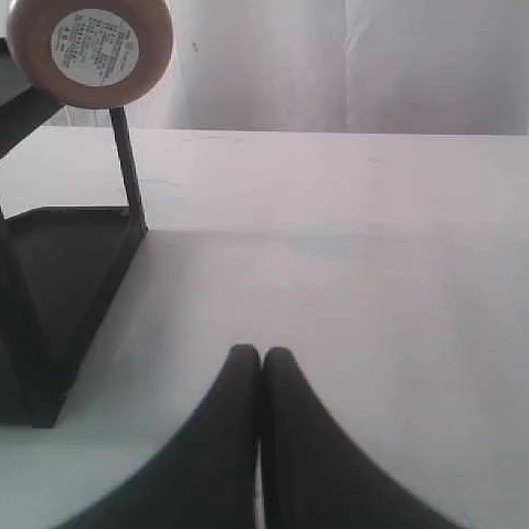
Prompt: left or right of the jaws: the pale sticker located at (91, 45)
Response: Left.

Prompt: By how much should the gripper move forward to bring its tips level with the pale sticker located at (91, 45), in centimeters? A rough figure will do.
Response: 20 centimeters.

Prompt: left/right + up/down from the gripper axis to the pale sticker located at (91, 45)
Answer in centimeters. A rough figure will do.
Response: 9 centimeters left and 7 centimeters up.

